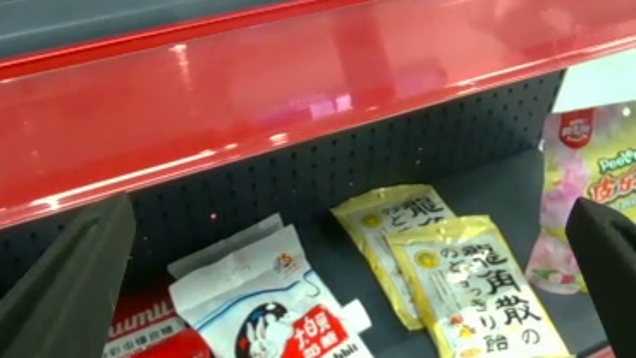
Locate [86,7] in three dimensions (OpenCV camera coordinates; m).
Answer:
(-0.065, -0.048, 0.162)

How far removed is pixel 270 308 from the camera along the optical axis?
0.53 m

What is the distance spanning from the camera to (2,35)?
5.94 inches

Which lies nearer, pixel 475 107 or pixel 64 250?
pixel 64 250

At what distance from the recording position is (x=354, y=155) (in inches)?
26.19

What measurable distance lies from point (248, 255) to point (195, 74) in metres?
0.42

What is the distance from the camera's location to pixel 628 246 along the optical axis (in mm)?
109

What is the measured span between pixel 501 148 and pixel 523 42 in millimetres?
582

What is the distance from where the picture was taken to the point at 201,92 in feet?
0.53

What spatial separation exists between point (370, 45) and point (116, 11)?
7.5 cm

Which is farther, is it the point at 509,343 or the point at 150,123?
the point at 509,343

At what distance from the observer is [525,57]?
0.674ft

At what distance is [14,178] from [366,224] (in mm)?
531

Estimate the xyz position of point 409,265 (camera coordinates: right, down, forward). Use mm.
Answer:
(99, 94, 598)

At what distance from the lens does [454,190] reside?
2.349ft

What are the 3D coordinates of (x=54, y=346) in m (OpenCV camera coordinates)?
(-0.042, 0.027, 0.086)

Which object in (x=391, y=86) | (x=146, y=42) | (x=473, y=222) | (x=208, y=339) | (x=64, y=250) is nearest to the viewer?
(x=64, y=250)

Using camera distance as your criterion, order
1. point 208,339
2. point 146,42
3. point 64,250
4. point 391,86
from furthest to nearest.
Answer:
point 208,339, point 391,86, point 146,42, point 64,250

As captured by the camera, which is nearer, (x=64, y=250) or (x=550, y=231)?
(x=64, y=250)

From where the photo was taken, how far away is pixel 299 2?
0.17 metres

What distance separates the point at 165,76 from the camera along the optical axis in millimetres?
158

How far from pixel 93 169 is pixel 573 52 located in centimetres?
17.3
